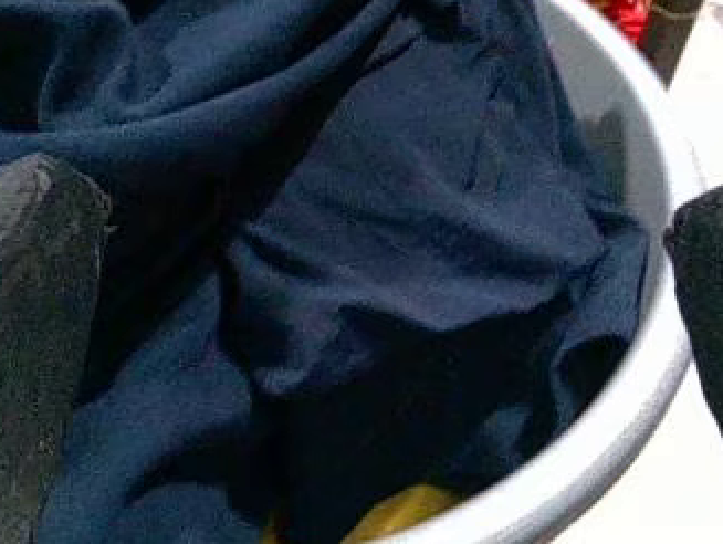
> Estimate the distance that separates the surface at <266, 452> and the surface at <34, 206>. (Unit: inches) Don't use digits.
five inches
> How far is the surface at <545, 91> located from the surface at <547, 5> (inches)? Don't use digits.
three inches
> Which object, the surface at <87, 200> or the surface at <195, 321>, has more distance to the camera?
the surface at <195, 321>
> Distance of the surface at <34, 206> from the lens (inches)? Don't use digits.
three inches
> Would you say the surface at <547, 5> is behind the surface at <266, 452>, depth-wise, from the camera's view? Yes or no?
yes
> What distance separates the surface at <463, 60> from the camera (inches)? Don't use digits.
ten inches
